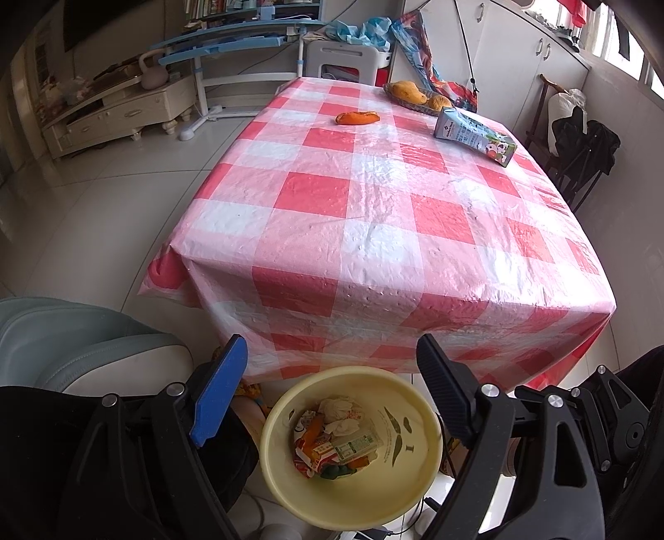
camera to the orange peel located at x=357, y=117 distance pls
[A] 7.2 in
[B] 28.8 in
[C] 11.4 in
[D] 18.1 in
C
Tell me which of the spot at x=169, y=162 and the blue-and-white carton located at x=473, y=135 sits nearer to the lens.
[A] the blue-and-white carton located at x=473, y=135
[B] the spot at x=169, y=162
A
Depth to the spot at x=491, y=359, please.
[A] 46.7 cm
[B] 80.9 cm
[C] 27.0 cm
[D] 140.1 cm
C
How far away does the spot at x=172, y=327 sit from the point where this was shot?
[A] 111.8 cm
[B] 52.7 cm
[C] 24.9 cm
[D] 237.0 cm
B
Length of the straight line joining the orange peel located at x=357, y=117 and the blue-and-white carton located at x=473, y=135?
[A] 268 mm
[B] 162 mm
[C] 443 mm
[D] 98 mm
B
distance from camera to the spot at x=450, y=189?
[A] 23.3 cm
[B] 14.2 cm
A
